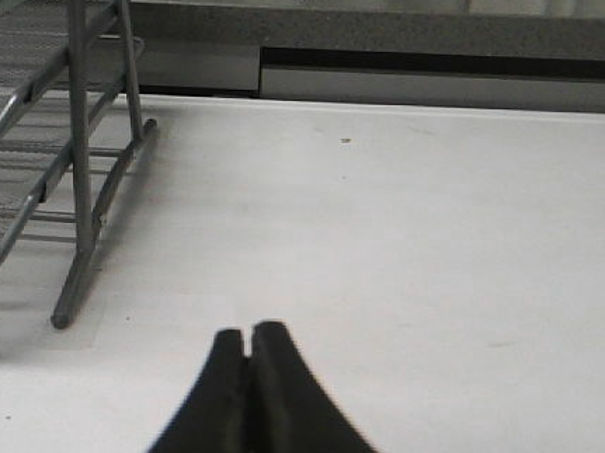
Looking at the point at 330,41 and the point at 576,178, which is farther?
the point at 330,41

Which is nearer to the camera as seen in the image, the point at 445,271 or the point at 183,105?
the point at 445,271

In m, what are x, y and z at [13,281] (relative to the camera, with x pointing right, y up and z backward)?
(-0.178, -0.034, -0.416)

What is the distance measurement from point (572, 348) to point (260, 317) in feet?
0.567

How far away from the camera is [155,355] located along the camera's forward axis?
0.371 meters

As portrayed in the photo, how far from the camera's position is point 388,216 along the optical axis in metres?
0.513

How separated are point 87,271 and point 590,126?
0.489 meters

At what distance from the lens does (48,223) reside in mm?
469

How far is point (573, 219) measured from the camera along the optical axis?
0.526m

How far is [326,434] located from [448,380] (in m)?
0.306

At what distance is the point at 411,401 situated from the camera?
359 millimetres

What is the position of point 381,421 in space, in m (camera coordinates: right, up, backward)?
(0.038, -0.094, -0.347)

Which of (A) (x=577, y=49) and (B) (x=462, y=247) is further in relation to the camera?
(A) (x=577, y=49)

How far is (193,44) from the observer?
0.667 metres

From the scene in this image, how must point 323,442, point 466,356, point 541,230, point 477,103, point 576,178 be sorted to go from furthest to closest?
point 477,103 > point 576,178 > point 541,230 > point 466,356 > point 323,442

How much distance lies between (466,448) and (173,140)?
1.208 ft

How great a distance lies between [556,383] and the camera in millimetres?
379

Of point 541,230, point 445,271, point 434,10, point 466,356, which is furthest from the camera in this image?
point 434,10

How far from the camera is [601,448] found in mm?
344

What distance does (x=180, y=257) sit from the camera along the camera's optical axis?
0.450 metres

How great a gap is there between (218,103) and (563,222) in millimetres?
335

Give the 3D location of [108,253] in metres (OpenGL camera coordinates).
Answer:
(-0.127, -0.018, -0.448)

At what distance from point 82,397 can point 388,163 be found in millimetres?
334
